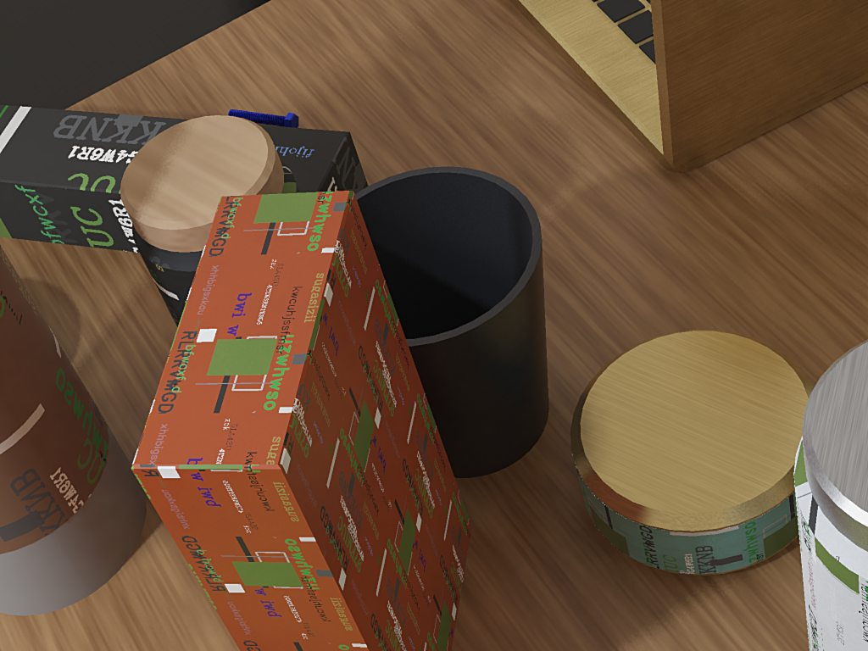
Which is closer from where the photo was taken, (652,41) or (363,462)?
(363,462)

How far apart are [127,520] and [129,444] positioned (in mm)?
49

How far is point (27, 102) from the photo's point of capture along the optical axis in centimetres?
237.1

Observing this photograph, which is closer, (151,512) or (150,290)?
(151,512)

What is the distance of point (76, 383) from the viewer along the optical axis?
0.57 metres

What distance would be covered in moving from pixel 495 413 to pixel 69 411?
0.480ft

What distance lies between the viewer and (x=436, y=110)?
73.6cm

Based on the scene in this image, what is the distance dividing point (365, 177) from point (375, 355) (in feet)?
0.83

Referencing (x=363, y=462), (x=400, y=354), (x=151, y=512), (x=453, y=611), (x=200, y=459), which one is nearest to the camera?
(x=200, y=459)

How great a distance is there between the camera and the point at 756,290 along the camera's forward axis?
0.63 metres

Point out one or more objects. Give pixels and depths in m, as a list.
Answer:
- can [692, 451]: 0.542 m
- bolt [268, 118]: 0.750 m

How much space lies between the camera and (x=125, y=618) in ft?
1.94

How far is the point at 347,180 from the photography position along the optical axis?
684 millimetres

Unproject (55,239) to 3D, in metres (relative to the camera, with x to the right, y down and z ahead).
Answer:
(-0.169, -0.038, 0.730)

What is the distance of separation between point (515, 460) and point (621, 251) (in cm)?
10.8

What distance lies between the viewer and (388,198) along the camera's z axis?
0.58 metres

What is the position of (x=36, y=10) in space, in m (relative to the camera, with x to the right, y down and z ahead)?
(-0.612, -0.485, 2.520)

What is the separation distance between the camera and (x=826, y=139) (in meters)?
0.67
